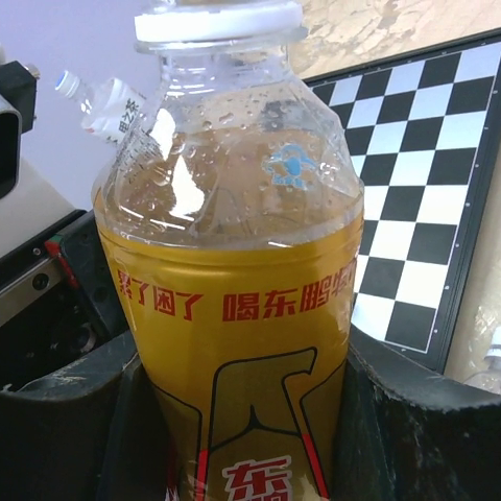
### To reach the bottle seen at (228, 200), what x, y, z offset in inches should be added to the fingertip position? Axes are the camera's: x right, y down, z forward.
(-0.1, -1.1, -3.2)

